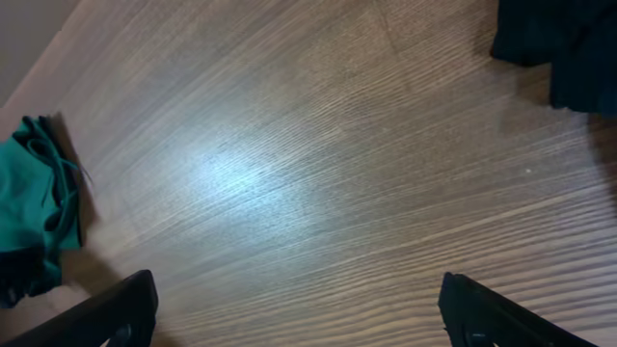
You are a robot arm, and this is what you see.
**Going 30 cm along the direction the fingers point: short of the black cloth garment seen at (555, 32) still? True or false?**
False.

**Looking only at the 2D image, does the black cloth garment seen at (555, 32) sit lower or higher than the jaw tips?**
Higher.

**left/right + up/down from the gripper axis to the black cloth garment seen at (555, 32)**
16.0 cm right, 7.1 cm up.

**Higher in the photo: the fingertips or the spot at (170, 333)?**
The fingertips.

